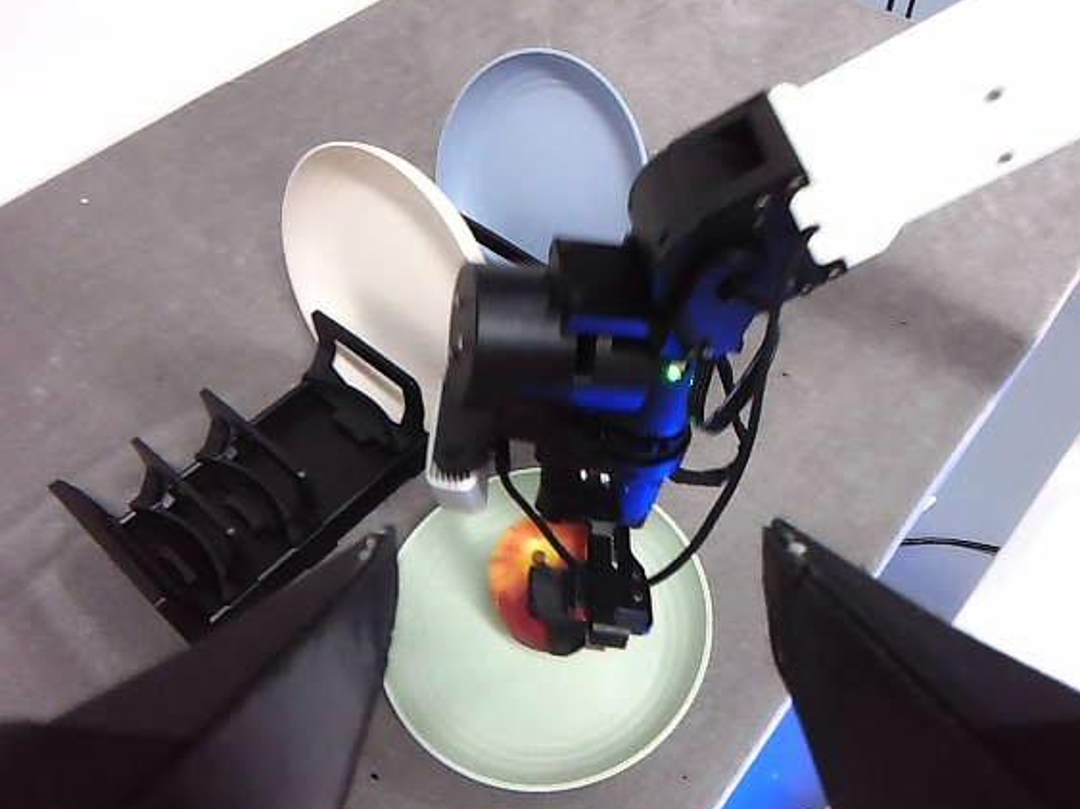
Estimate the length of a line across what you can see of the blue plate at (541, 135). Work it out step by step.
Real size ≈ 15.1 cm
Edge pixels: (502, 240), (590, 66)
Size in the image = √((590 − 502)² + (240 − 66)²) = 195 px
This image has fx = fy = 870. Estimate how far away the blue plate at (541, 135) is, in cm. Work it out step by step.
Depth = focal length × real size ÷ size in the image = 870 × 15.1 ÷ 195 = 67.4 cm
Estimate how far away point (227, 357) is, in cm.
68.2
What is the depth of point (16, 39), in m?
0.738
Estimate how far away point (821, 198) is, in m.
0.308
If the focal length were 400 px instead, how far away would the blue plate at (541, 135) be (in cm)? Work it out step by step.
Depth = focal length × real size ÷ size in the image = 400 × 15.1 ÷ 195 = 31.0 cm
